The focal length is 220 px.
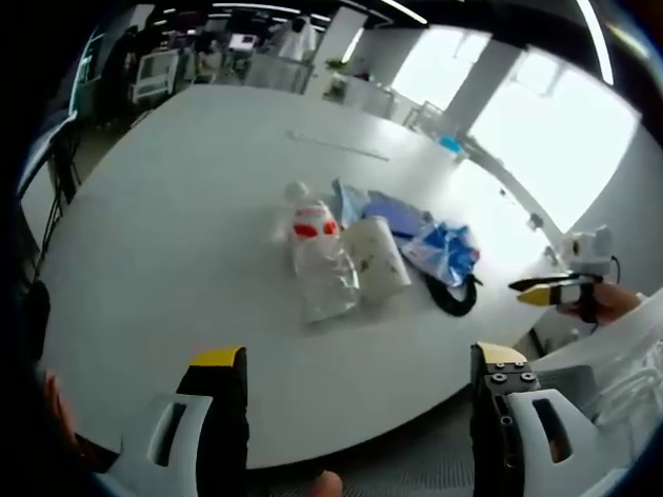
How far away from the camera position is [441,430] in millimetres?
161

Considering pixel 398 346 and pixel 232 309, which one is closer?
pixel 232 309

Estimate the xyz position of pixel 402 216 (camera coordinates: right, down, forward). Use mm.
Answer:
(126, -58, 382)

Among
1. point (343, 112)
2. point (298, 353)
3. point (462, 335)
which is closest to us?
point (298, 353)

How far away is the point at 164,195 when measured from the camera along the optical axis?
0.819ft

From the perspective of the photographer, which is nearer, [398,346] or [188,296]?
[188,296]

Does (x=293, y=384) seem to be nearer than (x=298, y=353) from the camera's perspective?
Yes

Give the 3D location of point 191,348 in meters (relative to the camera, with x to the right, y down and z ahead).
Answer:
(-0.127, 0.086, 0.155)

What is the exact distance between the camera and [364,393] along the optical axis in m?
0.179

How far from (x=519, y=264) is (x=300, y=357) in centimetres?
67.6

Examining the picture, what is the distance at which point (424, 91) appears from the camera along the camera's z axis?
2.851 m

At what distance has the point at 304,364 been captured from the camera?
18.3 centimetres

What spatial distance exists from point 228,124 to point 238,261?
16.12 inches

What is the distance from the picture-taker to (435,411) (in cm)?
17.7

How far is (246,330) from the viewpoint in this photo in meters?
0.187

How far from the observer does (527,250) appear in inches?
25.11

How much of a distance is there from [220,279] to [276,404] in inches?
5.21

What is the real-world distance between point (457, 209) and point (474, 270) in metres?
0.240

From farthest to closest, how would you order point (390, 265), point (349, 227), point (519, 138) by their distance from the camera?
point (519, 138), point (349, 227), point (390, 265)

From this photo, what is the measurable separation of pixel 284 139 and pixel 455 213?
1.532ft

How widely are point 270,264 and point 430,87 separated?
13.124 ft

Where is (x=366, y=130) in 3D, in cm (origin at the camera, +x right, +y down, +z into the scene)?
(12.3, -44.4, 74.8)

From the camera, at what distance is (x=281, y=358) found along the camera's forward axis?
180mm
